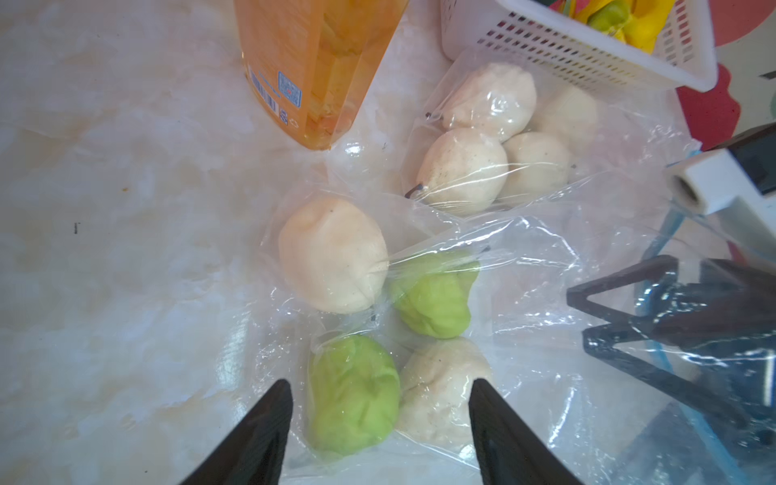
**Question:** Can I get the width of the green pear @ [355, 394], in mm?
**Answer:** ~61 mm

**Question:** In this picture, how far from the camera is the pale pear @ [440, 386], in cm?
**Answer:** ~19.1 cm

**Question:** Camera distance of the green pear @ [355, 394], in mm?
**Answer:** ~169 mm

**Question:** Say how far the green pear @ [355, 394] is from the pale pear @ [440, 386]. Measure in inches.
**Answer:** ~2.4 in

